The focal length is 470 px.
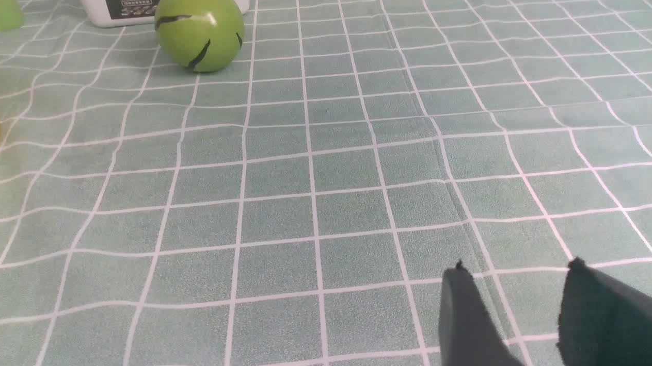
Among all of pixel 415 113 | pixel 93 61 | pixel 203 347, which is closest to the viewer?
pixel 203 347

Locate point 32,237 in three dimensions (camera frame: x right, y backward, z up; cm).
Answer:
(-18.7, -29.9, -3.5)

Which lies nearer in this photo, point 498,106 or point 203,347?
point 203,347

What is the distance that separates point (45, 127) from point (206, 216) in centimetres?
19.1

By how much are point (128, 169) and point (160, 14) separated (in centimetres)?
13.9

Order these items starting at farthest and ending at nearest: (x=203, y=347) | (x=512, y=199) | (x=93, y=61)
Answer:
(x=93, y=61), (x=512, y=199), (x=203, y=347)

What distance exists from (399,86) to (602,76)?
16.6 centimetres

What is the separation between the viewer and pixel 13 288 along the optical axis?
0.272m

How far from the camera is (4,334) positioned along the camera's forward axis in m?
0.250

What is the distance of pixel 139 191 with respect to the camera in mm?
327

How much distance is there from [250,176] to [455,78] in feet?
0.657

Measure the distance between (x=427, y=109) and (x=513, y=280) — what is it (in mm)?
165

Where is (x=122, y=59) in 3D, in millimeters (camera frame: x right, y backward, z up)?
(-203, -469, 123)

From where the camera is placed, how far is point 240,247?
284mm

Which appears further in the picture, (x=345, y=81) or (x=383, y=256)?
(x=345, y=81)

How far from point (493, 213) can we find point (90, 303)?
0.790 ft

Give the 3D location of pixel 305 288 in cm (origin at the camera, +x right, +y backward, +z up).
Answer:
(-1.1, -25.9, -5.9)

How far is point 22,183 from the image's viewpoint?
13.35 inches

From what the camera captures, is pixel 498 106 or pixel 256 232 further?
pixel 498 106

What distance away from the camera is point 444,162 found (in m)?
0.327

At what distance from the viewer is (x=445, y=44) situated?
1.472ft

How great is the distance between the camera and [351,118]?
37.2 cm

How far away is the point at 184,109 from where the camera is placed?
40.0 cm
